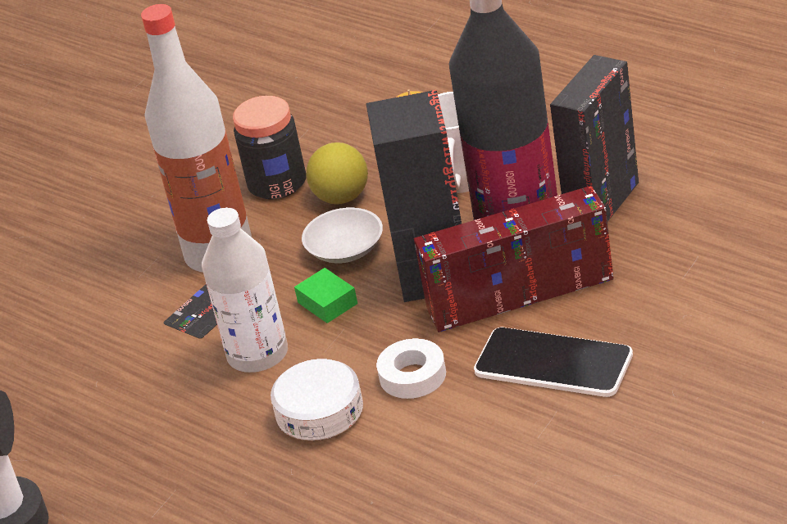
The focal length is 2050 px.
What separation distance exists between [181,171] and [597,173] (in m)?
0.423

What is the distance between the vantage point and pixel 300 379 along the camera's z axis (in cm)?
195.7

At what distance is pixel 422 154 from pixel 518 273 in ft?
0.516

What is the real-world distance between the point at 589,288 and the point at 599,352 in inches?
4.23

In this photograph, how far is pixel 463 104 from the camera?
1.977m

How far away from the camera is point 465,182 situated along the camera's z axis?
7.219ft

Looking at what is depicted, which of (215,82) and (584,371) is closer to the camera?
(584,371)

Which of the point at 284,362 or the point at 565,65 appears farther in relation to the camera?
the point at 565,65

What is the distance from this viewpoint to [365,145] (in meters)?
2.305

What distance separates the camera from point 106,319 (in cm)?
213.1

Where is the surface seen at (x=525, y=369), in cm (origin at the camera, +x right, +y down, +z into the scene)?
(12.6, 10.3, 196.0)

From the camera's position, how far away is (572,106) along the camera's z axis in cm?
203.0

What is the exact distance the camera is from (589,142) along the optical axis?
2.049 metres

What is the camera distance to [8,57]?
8.441 feet

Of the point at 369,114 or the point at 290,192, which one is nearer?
the point at 369,114

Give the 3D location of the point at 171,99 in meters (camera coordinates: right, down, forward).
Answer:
(-0.221, -0.162, 2.043)

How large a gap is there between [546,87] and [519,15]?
163mm
